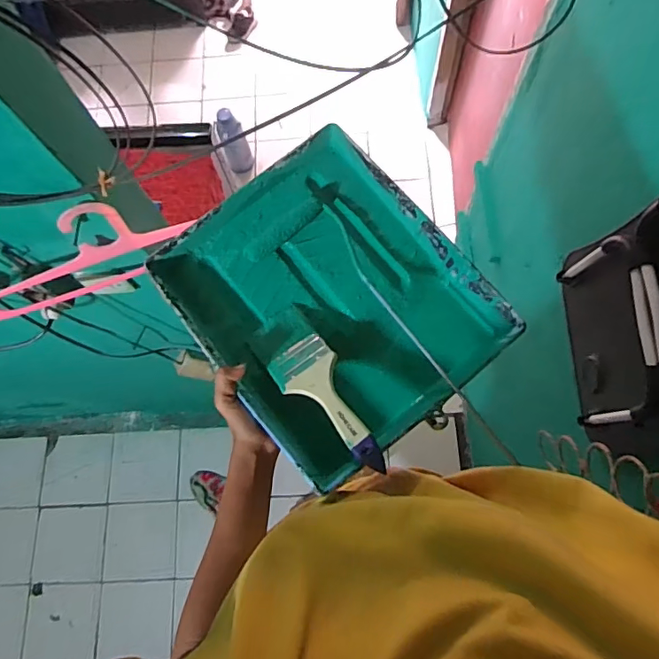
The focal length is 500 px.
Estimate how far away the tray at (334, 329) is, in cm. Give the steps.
Endpoints: (236, 191), (431, 414)
True size ≈ 34.7 cm
Size in pixels = √((431 − 236)² + (414 − 191)²) = 296 px
Distance from the camera = focal length × true size / size in pixels = 500 × 34.7 / 296 = 58.6 cm
